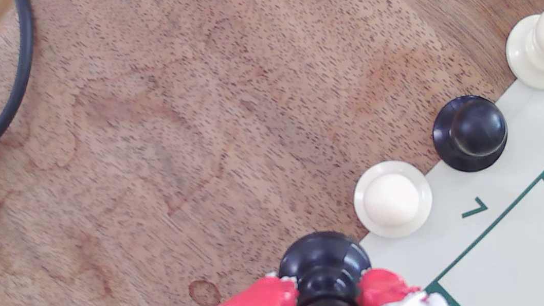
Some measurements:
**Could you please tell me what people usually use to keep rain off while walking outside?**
An umbrella or raincoat

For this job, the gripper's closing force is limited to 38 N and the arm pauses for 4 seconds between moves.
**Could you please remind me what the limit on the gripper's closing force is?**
The gripper's closing force is limited to 38 N.

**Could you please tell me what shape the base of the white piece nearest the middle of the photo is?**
Round, like a circle

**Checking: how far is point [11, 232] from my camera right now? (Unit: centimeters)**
17.1 centimetres

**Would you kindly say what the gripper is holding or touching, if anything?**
The gripper's red fingertips are around a black pawn-like piece.

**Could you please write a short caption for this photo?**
Black and white game pieces line the edge of a board on a wooden table.

